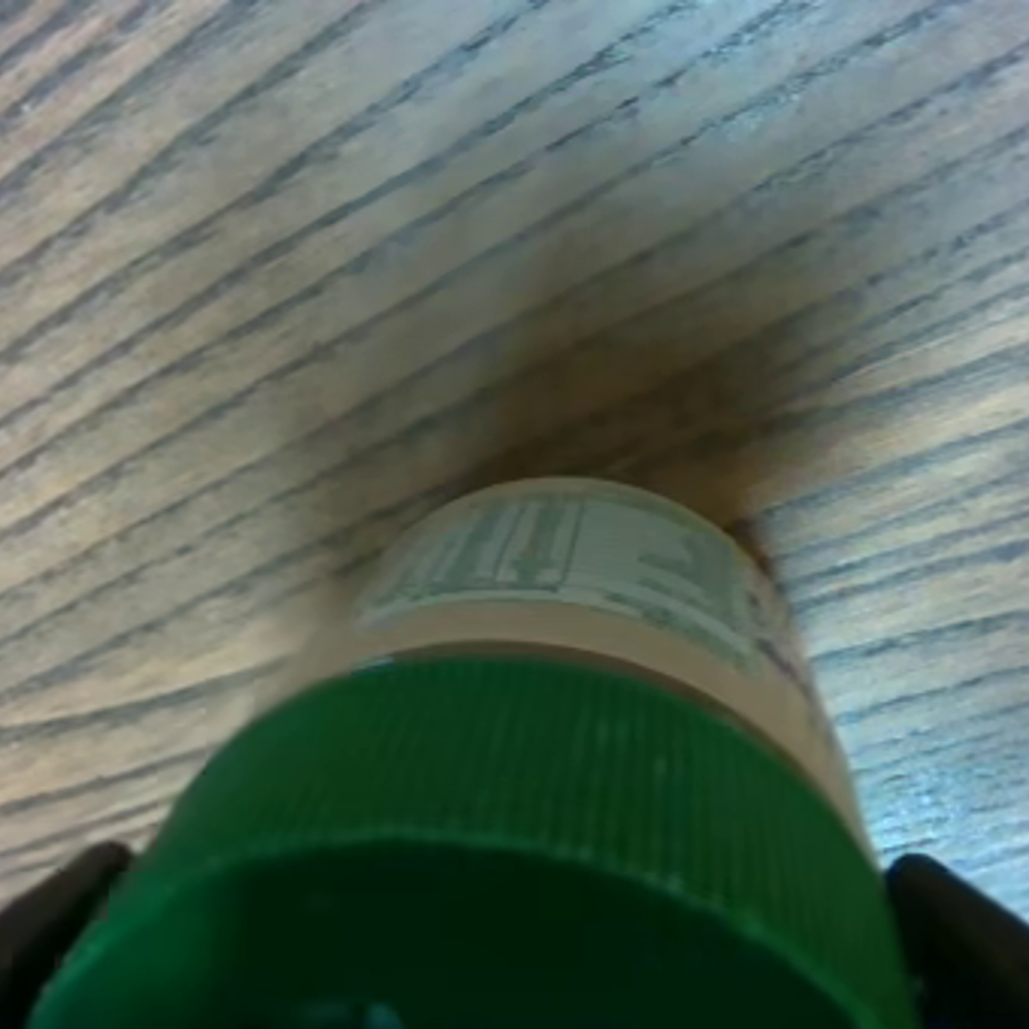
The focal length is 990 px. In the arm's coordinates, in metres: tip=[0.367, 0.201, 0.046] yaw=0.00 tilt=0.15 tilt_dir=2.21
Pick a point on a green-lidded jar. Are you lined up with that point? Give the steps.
Green-lidded jar: at (506, 876)
Spot straight below the gripper: (568, 669)
Offset right in the image ≈ 0.001 m
Offset up in the image ≈ 0.025 m (as if seen from straight overhead; perspective puts the point's pixel below the landing spot)
Image right, in the arm's axes = (cos(yaw), sin(yaw)) = (cos(0.00), sin(0.00)) = (1.000, 0.000)
Image up, in the arm's axes = (-sin(yaw), cos(yaw)) = (0.000, 1.000)
Move = offset right × image right + offset up × image up = 0.001 × (1.000, 0.000) + 0.025 × (0.000, 1.000) = (0.001, 0.025) m
Target = tip + move = (0.367, 0.201) + (0.001, 0.025) = (0.368, 0.226) m
Distance to move = √(0.001² + 0.025²) = 0.025 m
Lined up (within 0.02 m)? 0.025 ≥ 0.02, so no
